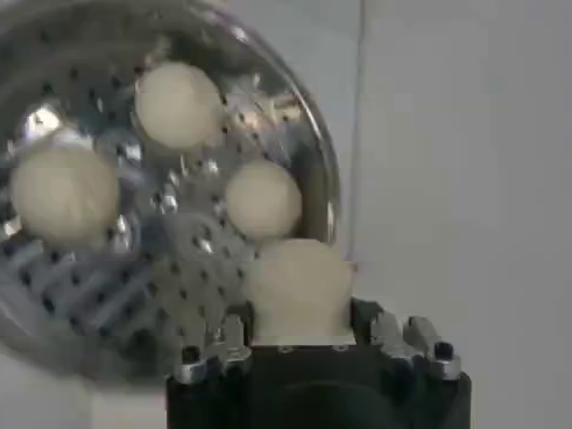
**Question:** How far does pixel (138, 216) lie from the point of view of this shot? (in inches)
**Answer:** Roughly 12.8 inches.

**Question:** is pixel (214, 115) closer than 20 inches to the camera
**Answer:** Yes.

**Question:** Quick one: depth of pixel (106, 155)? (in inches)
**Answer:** I'd estimate 12.7 inches.

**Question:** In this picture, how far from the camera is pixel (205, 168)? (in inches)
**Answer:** I'd estimate 14.2 inches.

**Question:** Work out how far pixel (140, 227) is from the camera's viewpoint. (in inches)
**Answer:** Its depth is about 12.8 inches.

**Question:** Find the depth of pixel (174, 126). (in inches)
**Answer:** I'd say 12.5 inches.

